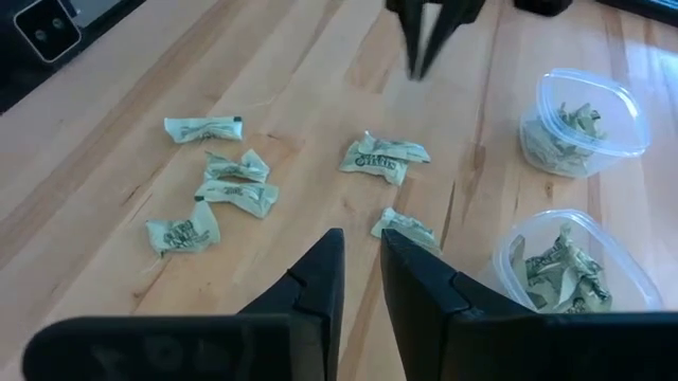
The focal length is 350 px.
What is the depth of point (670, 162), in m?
0.341
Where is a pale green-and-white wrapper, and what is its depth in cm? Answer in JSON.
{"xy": [189, 234], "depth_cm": 23.5}
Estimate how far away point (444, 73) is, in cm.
36.8
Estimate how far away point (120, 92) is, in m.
0.300
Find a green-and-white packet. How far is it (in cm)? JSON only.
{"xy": [250, 169], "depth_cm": 26.3}
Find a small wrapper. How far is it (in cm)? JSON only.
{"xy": [252, 196], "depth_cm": 25.4}
